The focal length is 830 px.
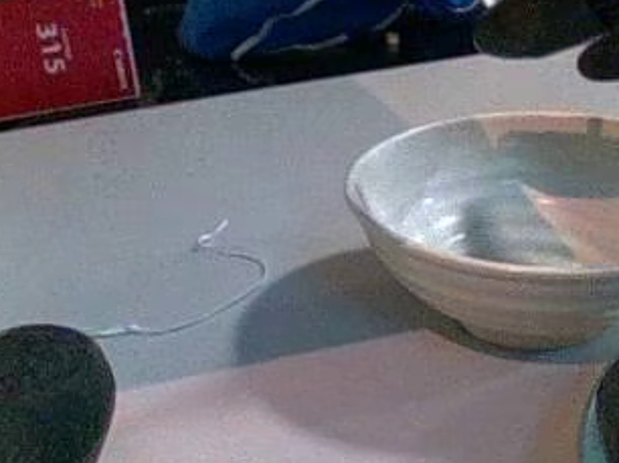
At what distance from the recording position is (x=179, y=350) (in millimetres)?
361

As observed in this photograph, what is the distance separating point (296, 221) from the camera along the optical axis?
1.533ft

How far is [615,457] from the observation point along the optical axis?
10.1 centimetres

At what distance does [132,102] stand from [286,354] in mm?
443

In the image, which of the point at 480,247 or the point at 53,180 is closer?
the point at 480,247

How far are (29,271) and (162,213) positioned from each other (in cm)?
8.9

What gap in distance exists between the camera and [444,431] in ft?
0.98

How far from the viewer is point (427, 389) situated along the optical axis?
1.060 ft

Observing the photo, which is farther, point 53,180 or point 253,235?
point 53,180

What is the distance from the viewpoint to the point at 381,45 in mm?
820

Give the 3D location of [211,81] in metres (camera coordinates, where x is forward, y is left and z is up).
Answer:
(0.788, 0.094, 0.141)

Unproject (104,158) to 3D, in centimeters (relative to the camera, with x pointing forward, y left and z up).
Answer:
(59.3, 14.9, 5.2)

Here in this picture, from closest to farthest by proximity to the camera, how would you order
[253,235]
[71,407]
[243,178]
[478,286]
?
[71,407] → [478,286] → [253,235] → [243,178]

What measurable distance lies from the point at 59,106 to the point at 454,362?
494mm

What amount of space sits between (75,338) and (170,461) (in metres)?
0.22

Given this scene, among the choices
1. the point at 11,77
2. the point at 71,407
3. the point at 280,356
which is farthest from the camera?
the point at 11,77

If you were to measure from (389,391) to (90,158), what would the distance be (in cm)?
35.3

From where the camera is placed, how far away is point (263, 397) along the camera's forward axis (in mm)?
326

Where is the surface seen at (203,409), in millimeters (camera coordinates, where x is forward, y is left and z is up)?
(323, 43, -72)

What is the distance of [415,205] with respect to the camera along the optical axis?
0.39m

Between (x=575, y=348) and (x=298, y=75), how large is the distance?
0.50 m

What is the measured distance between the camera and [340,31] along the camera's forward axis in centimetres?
80.9

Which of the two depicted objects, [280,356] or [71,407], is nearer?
[71,407]
